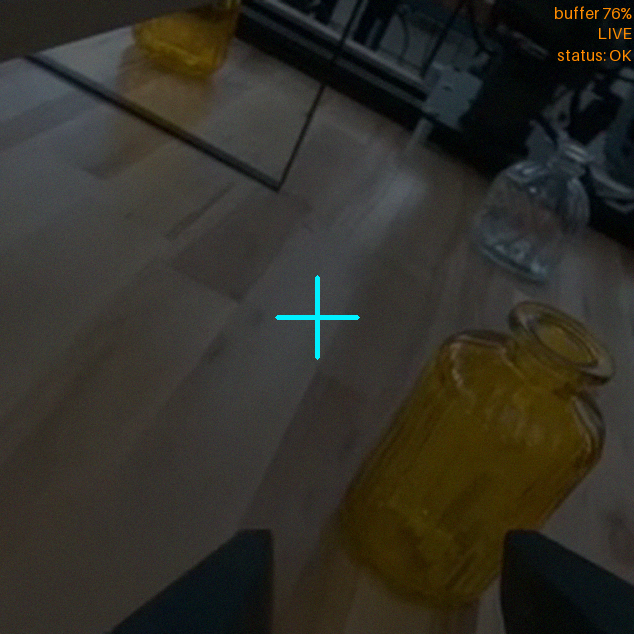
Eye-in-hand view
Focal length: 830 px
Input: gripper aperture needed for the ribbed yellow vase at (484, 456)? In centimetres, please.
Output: I'd estimate 6.0 cm.
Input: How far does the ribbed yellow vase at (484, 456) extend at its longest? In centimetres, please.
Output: Roughly 10.5 cm at its longest.
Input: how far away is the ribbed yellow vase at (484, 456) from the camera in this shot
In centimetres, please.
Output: Estimated at 25.0 cm.
